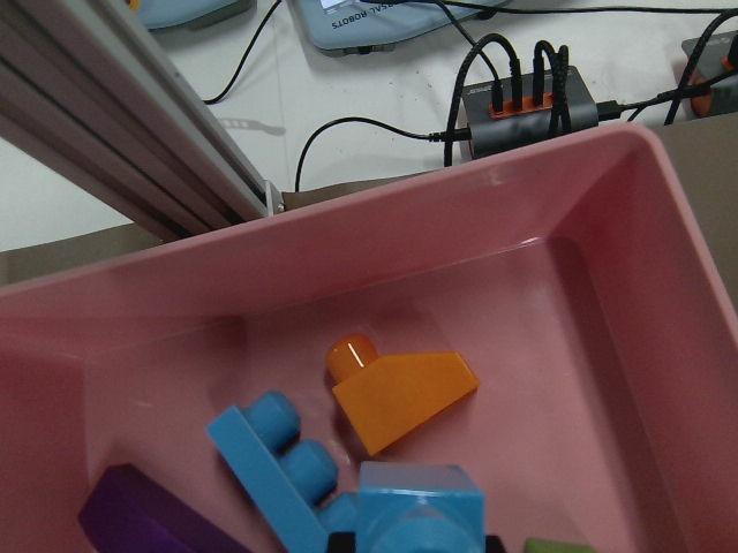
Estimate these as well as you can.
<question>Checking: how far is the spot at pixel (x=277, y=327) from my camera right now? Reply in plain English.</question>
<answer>It's about 31.0 cm away.</answer>
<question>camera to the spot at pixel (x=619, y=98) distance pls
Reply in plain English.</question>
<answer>Somewhere near 43.2 cm.</answer>
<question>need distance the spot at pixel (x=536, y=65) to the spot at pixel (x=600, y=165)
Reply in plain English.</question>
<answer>My estimate is 18.6 cm.</answer>
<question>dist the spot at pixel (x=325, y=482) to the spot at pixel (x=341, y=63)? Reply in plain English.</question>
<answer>Straight line: 36.6 cm.</answer>
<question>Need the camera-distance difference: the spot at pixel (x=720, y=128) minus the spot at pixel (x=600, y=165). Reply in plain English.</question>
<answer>Around 7.9 cm deeper.</answer>
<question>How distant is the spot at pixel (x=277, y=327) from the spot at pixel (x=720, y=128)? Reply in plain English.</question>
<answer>My estimate is 27.9 cm.</answer>
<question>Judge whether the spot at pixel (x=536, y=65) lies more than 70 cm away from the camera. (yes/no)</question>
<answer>no</answer>
